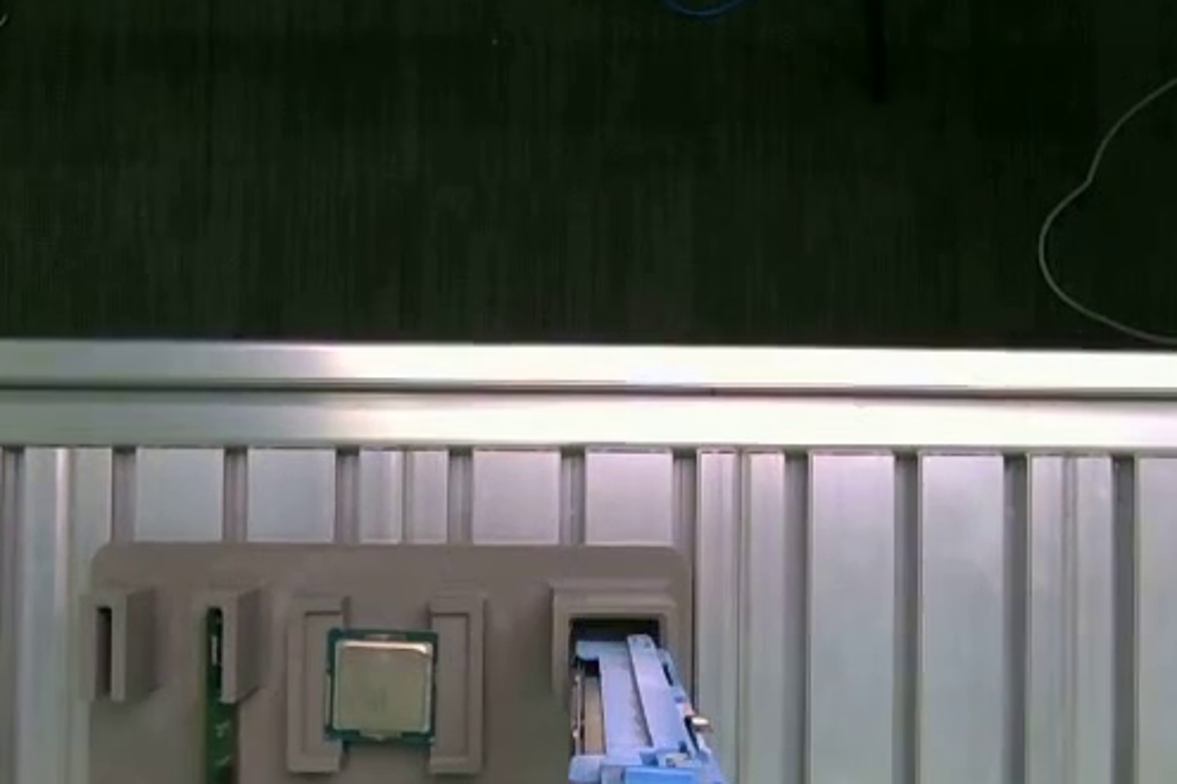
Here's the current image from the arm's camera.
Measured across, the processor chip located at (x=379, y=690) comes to 35 millimetres.
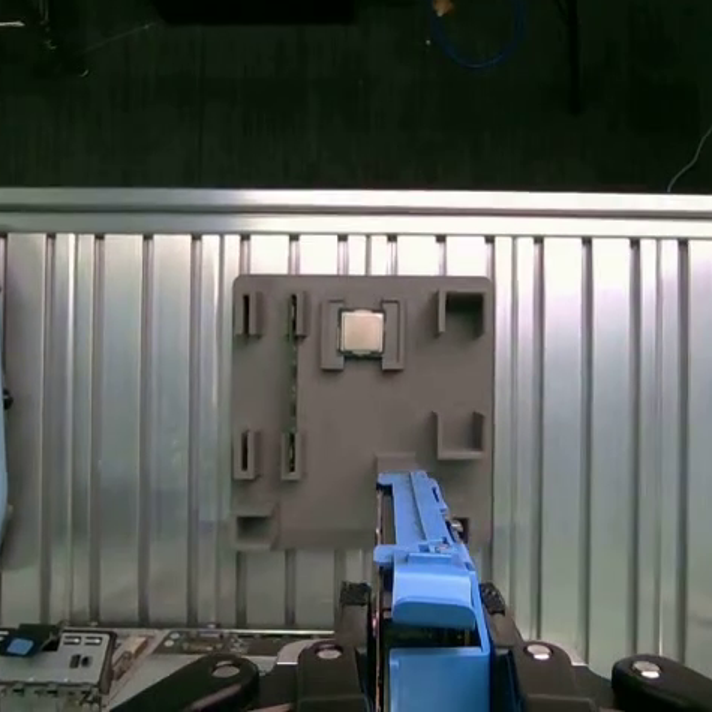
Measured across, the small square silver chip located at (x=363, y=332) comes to 33 millimetres.
